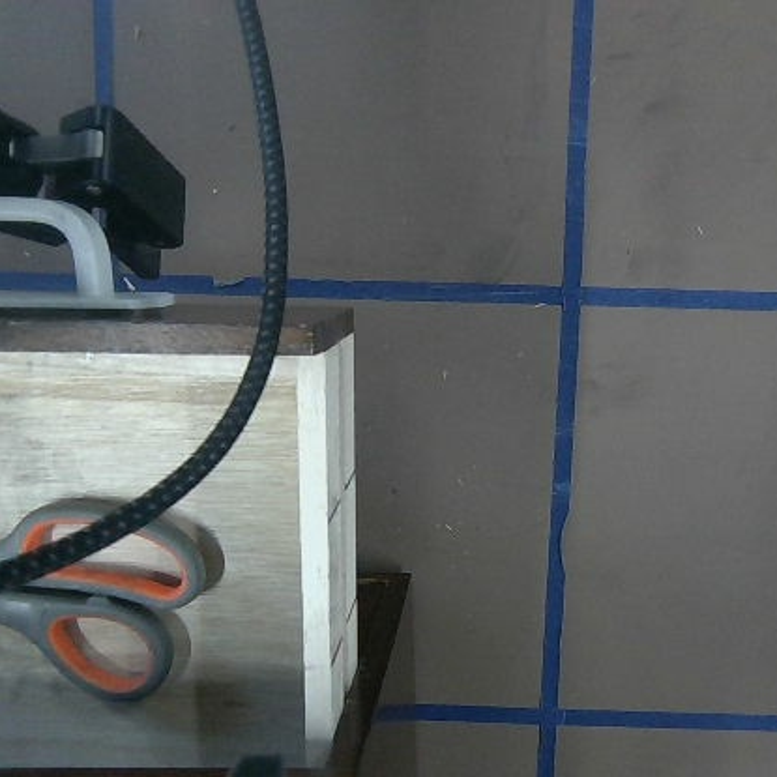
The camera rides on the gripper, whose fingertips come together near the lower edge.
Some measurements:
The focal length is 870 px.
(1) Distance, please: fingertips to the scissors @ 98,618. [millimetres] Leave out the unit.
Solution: 261
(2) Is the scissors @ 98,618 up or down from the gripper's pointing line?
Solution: down
